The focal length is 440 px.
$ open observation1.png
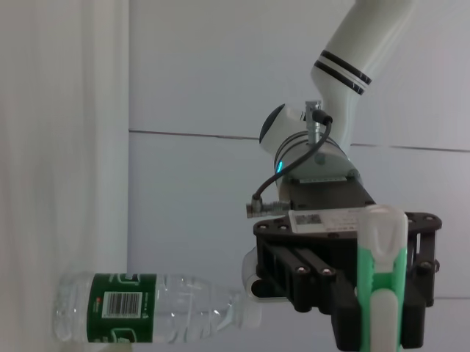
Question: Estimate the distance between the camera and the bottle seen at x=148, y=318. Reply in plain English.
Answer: The bottle seen at x=148, y=318 is at a depth of 37.5 cm.

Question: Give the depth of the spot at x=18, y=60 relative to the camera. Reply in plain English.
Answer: From the lens, the spot at x=18, y=60 is about 27.5 cm away.

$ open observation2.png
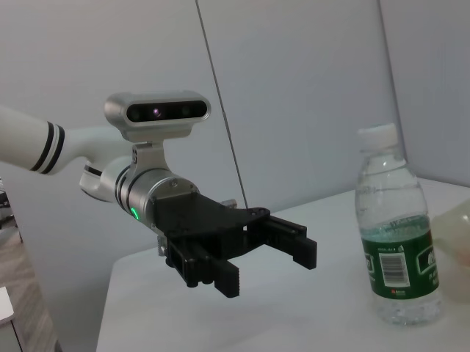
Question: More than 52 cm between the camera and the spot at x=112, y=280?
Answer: Yep

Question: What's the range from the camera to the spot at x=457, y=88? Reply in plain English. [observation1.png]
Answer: The distance between the lens and the spot at x=457, y=88 is 85.6 cm.

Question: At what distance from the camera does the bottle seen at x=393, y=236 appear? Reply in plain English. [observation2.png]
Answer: Looking through the camera, the bottle seen at x=393, y=236 is about 37.9 cm away.

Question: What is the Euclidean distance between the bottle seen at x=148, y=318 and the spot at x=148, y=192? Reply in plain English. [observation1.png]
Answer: The real-world distance between the bottle seen at x=148, y=318 and the spot at x=148, y=192 is approximately 51.7 cm.

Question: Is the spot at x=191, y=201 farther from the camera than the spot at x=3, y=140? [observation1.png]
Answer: Yep

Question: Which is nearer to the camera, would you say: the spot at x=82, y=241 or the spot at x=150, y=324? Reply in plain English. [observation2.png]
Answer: Comparing the spot at x=82, y=241 with the spot at x=150, y=324, the nearer to the camera is the spot at x=150, y=324.

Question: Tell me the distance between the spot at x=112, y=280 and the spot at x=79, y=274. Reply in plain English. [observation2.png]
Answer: The segment joining the spot at x=112, y=280 and the spot at x=79, y=274 has a length of 14.5 cm.

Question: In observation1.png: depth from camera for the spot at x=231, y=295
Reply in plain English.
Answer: The photo places the spot at x=231, y=295 at a depth of 41.1 cm.

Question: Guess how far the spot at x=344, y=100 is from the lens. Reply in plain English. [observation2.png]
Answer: The camera sees the spot at x=344, y=100 at a depth of 88.2 cm.

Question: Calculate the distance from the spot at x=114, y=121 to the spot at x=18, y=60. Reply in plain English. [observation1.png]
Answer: The straight-line distance between the spot at x=114, y=121 and the spot at x=18, y=60 is 37.4 cm.

